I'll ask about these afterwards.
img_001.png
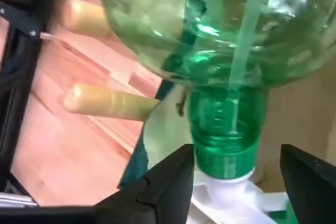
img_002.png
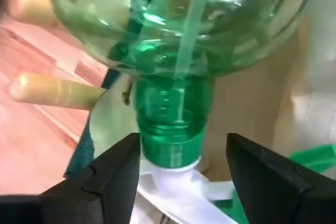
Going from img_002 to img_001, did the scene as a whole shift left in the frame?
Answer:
no
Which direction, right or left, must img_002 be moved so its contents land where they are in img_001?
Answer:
right
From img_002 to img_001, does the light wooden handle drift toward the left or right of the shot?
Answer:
right
